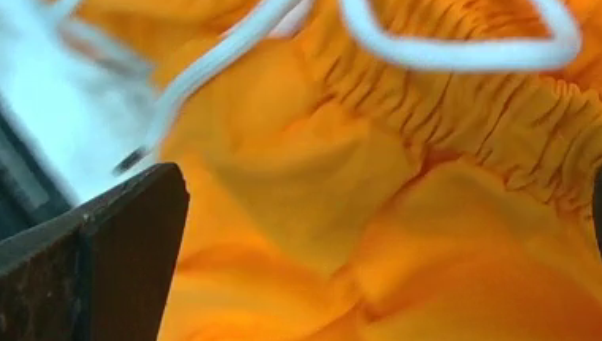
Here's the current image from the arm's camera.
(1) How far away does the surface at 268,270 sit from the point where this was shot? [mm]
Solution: 227mm
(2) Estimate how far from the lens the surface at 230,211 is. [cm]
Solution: 21.5cm
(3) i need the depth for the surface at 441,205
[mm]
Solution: 177mm
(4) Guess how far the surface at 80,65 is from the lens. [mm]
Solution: 266mm
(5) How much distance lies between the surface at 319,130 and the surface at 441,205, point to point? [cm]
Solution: 3.8cm
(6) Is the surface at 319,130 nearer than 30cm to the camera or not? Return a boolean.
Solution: true
